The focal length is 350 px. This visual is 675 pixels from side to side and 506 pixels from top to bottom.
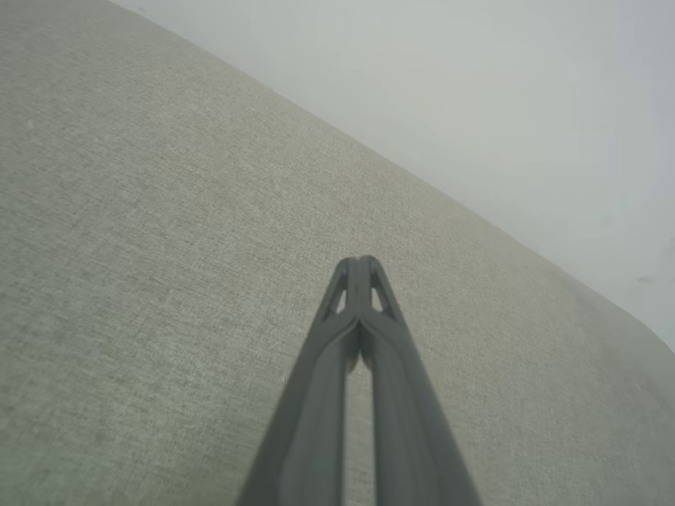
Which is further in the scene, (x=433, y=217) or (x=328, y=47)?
(x=328, y=47)

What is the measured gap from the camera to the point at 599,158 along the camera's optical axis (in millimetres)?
563

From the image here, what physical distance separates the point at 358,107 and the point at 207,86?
1.018 feet

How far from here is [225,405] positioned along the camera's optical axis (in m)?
0.16

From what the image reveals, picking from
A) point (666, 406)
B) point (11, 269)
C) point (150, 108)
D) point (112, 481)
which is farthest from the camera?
point (666, 406)

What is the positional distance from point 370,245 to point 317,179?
8.0cm

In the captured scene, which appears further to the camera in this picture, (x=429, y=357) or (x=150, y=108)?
(x=150, y=108)

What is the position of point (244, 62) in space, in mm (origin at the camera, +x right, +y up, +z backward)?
(-153, 315, -571)

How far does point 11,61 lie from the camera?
236mm

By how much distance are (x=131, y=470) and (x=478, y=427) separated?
18.9 centimetres

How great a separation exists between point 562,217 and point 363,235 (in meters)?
0.57

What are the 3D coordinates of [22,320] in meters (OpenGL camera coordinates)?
(-0.126, -0.027, -0.147)

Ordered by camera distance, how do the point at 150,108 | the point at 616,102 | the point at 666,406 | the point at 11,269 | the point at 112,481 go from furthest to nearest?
the point at 616,102, the point at 666,406, the point at 150,108, the point at 11,269, the point at 112,481

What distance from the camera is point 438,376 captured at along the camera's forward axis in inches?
8.89

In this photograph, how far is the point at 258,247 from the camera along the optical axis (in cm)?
22.6

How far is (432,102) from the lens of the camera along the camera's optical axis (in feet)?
1.83

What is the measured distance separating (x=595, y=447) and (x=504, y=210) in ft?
1.62

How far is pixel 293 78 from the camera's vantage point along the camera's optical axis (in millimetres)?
575

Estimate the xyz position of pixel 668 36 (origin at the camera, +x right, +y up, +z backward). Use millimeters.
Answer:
(488, 321, -431)

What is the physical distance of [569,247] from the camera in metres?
0.69

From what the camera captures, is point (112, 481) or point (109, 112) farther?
point (109, 112)

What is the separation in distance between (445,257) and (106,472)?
27.8 cm

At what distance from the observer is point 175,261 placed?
0.635 ft
